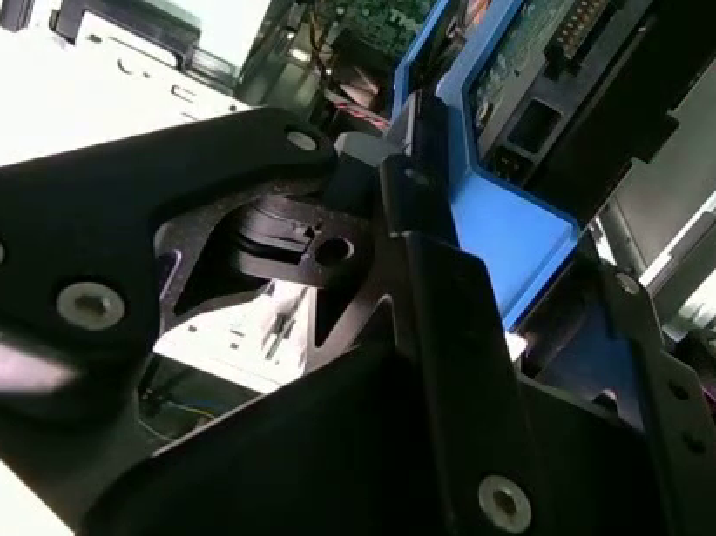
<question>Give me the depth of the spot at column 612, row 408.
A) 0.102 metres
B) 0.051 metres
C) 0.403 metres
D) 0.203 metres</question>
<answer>A)</answer>
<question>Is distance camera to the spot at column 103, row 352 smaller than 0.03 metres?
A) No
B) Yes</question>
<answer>A)</answer>
